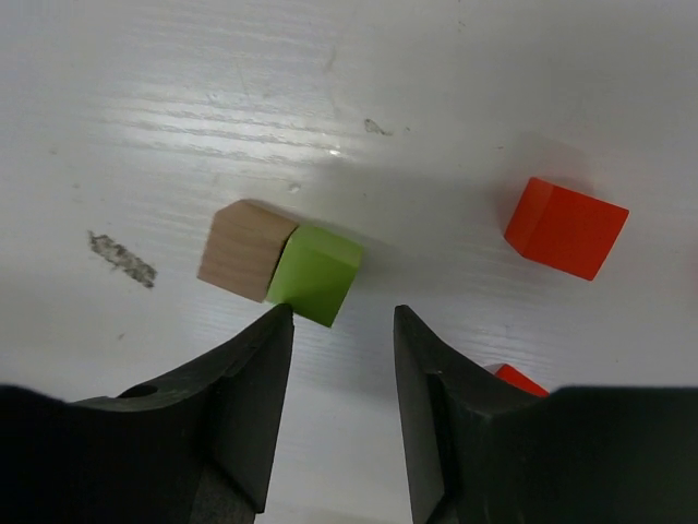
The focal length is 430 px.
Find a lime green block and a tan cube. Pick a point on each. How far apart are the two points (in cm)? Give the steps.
Lime green block: at (319, 264), depth ≈ 14.2 cm
Tan cube: at (248, 235), depth ≈ 14.0 cm
Difference across the image ≈ 2.5 cm
Depth difference = 14.2 - 14.0 = 0.2 cm
Straight-line distance = sqrt(difference across the image^2 + depth difference^2) = sqrt(2.5^2 + 0.2^2) = 2.5 cm
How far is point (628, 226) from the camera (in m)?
0.154
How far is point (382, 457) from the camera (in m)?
0.195
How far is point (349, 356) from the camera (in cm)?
17.9
